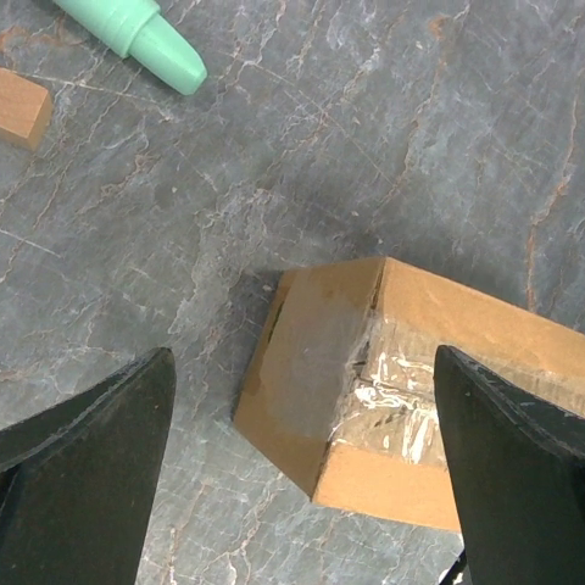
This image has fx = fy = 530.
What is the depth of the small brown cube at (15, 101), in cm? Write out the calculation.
Actual size: about 2.9 cm
Endpoints: (0, 137), (26, 79)
Apparent size = sqrt((26 - 0)^2 + (137 - 79)^2) = 64 px
Depth = focal length * actual size / apparent size = 530 * 2.9 / 64 = 24.0 cm
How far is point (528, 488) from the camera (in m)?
0.086
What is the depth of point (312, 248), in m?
0.315
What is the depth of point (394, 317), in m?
0.195
